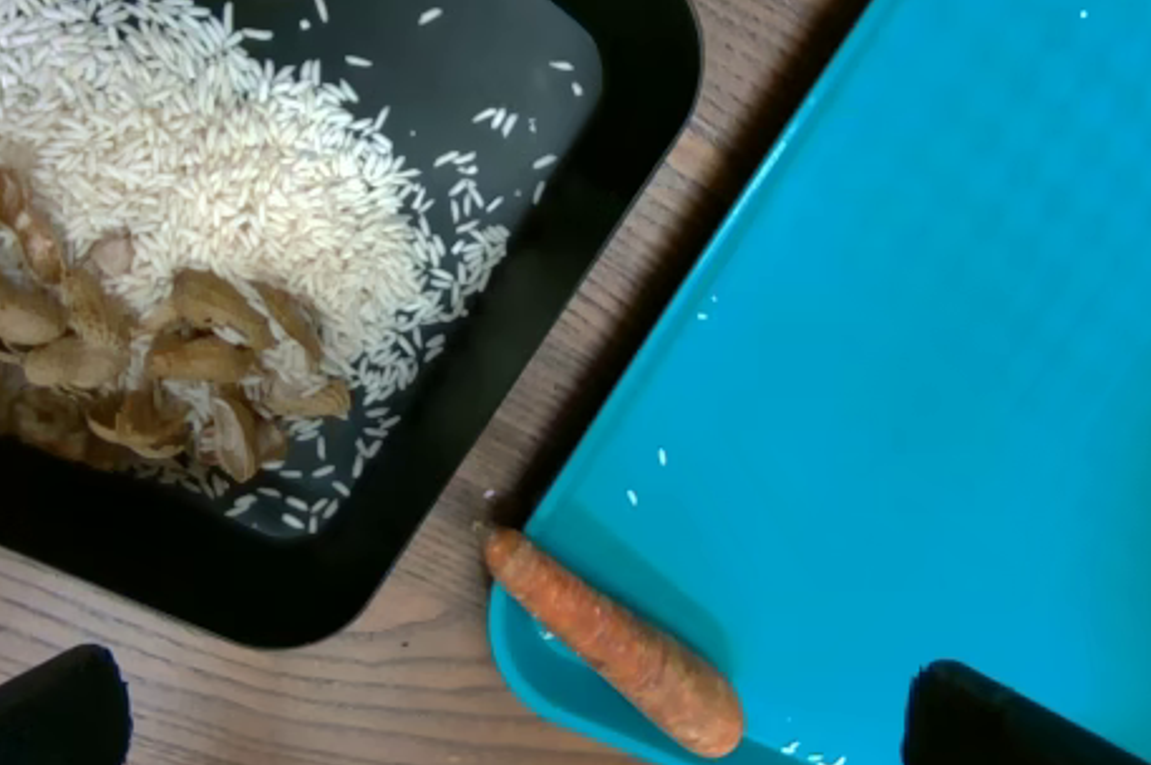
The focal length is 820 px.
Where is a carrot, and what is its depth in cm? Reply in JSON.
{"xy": [676, 688], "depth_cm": 24.9}
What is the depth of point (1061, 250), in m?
0.261
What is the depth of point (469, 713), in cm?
27.4
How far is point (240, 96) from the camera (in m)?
0.198
